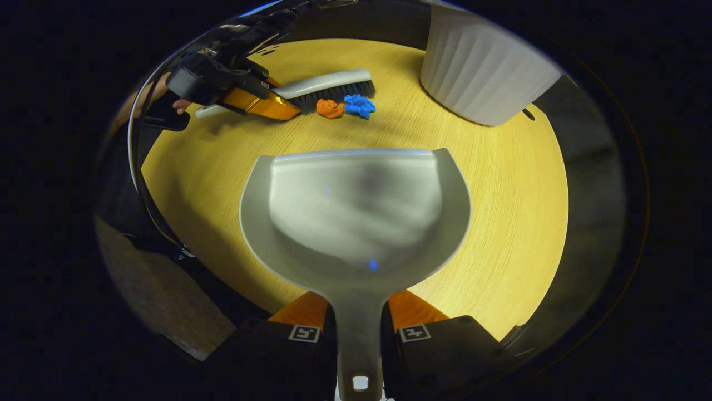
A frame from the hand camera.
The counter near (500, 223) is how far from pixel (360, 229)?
They're about 18.6 centimetres apart.
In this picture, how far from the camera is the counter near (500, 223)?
Depth: 17.7 centimetres.
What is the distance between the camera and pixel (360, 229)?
Approximately 17.1 centimetres.
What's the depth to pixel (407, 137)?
21.0 centimetres, roughly.
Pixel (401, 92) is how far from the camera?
Approximately 23.4 centimetres.
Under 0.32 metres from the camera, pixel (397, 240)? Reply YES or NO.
YES
